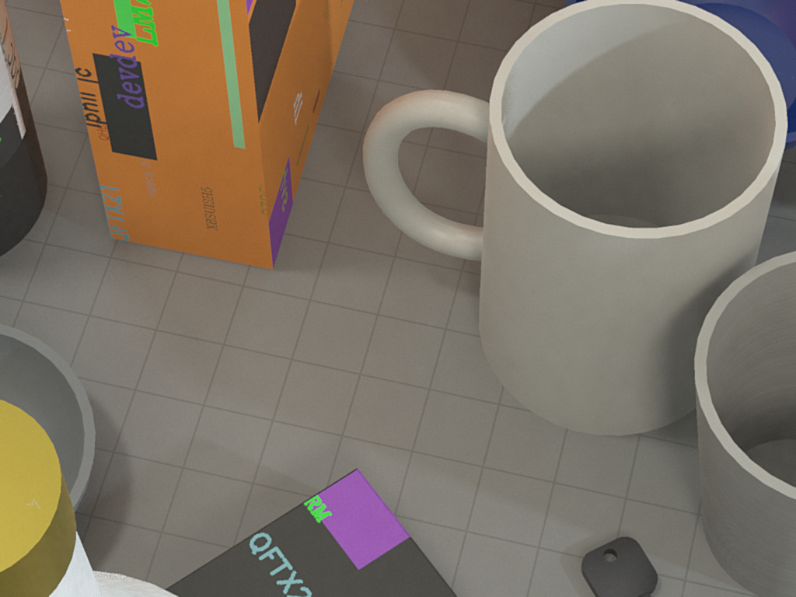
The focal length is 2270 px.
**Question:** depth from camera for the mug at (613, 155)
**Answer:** 66.8 cm

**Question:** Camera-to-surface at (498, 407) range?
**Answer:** 66.6 cm

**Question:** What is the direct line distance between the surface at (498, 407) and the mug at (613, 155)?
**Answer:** 8.1 cm

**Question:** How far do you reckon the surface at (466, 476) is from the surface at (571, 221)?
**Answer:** 11.2 cm

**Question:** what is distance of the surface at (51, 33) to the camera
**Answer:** 73.7 cm

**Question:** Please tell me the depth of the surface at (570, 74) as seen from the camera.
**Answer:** 62.8 cm

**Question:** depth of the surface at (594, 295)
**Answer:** 59.5 cm

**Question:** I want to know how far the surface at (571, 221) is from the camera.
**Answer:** 57.1 cm

